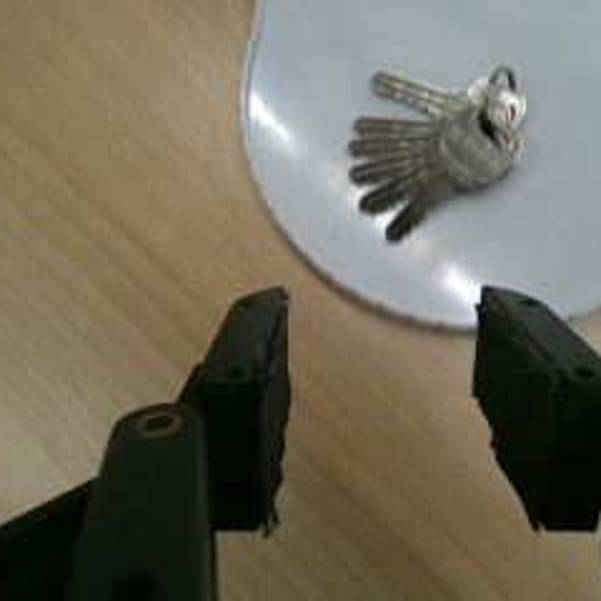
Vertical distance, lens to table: 19 cm
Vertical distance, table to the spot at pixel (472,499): 0 cm
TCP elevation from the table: 8 cm
